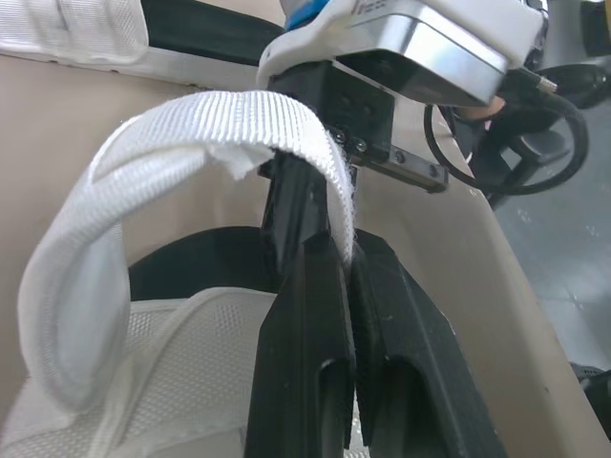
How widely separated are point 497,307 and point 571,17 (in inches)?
7.95

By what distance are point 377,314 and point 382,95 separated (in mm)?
102

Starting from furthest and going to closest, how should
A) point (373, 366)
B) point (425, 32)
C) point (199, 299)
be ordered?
point (199, 299) > point (425, 32) > point (373, 366)

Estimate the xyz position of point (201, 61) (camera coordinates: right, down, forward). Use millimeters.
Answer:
(-72, -110, 249)

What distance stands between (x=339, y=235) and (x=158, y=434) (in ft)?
0.210

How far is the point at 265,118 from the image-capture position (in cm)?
7.1

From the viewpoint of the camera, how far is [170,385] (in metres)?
0.095

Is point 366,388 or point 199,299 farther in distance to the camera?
point 199,299

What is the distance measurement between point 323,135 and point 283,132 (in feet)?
0.035

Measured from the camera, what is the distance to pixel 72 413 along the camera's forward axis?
86 millimetres

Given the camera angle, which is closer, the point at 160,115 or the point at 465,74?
the point at 160,115

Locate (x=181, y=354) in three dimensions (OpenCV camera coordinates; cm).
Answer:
(-3.5, 3.4, 10.2)

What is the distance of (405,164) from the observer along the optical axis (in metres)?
0.156

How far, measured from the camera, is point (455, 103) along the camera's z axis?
0.374 feet

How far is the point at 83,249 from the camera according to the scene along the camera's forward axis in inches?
2.49

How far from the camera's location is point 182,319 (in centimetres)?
11.3

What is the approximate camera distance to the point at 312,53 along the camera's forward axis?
0.435ft

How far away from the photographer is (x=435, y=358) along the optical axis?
58 millimetres

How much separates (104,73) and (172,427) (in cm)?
24.8

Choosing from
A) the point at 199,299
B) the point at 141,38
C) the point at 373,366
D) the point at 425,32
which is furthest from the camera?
the point at 141,38

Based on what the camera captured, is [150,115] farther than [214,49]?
No

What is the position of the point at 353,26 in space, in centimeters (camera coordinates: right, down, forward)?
(1.2, -5.8, 10.9)
